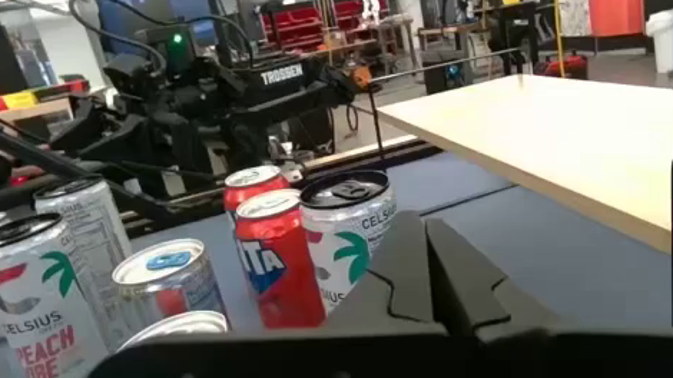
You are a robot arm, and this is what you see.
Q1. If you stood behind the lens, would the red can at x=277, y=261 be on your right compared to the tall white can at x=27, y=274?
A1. Yes

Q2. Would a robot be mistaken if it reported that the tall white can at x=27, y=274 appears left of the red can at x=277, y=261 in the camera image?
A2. No

